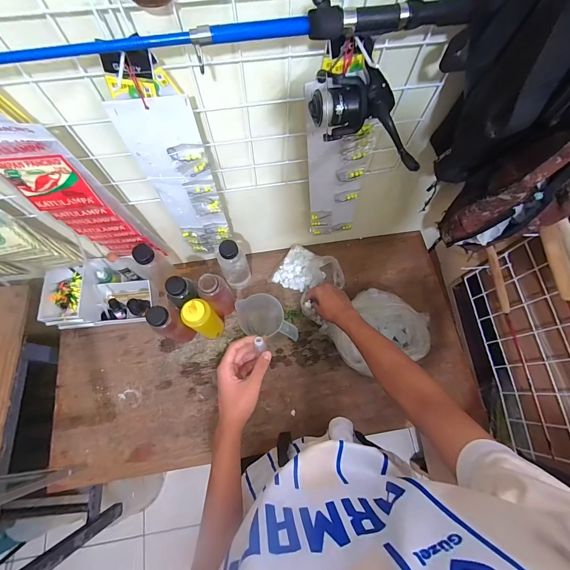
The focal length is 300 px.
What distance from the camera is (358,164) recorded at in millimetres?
509

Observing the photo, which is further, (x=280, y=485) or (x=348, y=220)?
(x=348, y=220)

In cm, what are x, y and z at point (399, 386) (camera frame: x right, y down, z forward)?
(18.0, 16.0, 47.2)

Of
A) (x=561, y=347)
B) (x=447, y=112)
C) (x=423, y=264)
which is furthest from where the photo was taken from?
(x=423, y=264)

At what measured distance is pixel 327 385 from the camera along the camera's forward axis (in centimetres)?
72.6

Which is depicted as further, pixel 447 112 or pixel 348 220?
pixel 348 220

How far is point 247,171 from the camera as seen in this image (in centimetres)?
52.9

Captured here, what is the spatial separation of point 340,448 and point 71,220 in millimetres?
567

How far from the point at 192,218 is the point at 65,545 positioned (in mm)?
948

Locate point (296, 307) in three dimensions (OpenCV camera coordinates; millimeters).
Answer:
(31, 58, 782)

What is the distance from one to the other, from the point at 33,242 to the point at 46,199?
0.442 ft

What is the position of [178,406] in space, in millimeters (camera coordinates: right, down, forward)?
(-252, 285, 705)

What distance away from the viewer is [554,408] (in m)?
0.58

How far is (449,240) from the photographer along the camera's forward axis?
609 millimetres

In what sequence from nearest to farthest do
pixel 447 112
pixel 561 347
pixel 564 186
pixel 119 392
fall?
1. pixel 564 186
2. pixel 447 112
3. pixel 561 347
4. pixel 119 392

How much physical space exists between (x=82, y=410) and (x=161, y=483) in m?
0.83

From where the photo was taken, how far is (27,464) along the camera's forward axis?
1211 mm

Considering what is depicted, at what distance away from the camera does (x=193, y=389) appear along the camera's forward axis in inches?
28.16

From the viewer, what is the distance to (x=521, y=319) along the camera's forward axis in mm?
640

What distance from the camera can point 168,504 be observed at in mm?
1289

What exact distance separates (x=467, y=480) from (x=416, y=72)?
1.615 ft

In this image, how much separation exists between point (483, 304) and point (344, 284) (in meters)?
0.34

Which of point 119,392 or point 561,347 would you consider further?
point 119,392
